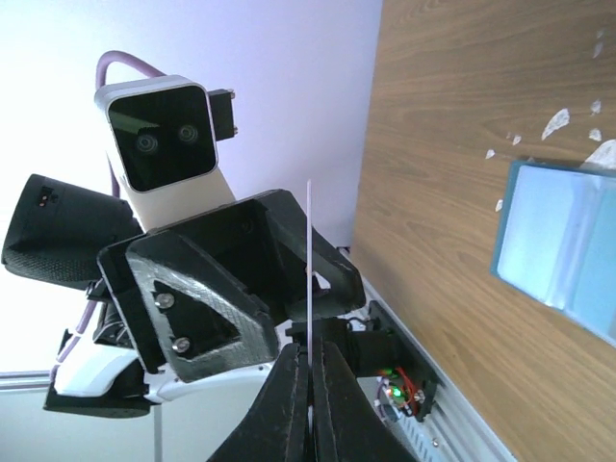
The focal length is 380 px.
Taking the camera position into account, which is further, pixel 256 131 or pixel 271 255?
pixel 256 131

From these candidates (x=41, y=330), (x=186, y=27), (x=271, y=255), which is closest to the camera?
(x=271, y=255)

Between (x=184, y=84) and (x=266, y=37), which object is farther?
(x=266, y=37)

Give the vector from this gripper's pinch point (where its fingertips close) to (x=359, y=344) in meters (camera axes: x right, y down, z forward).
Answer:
(0.065, 0.114, 0.399)

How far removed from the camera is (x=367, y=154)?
67.5 cm

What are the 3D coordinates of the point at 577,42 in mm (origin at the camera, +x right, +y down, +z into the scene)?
(194, -137, 269)

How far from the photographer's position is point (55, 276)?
9.11 inches

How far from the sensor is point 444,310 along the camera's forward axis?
426 millimetres

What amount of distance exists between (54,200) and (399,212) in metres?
0.43

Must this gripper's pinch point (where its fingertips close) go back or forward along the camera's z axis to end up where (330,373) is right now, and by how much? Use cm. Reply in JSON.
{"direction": "back", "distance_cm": 2.2}

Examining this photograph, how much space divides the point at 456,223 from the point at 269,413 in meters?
0.39

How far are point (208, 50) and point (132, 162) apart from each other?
0.56 meters

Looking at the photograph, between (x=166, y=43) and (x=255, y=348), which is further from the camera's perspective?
(x=166, y=43)

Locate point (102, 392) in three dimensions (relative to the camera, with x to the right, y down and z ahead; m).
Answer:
(-0.240, 0.185, 0.432)

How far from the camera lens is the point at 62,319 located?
2.303 feet

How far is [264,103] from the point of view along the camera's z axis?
26.70 inches

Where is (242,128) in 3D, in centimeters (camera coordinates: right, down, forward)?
(-12.3, -18.9, 68.5)

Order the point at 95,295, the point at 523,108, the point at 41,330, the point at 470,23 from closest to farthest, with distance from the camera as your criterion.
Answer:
the point at 95,295
the point at 523,108
the point at 470,23
the point at 41,330

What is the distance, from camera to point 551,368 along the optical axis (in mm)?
283

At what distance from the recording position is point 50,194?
0.694 ft

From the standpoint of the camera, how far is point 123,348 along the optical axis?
1.184ft

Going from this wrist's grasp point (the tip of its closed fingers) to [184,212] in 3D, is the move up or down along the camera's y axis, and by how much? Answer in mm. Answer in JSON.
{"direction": "up", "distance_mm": 43}

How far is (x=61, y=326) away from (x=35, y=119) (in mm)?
376

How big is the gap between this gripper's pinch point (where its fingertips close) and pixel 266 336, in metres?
0.02

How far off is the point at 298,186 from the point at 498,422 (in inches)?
20.19

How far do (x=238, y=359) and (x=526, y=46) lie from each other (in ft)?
1.13

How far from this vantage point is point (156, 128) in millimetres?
162
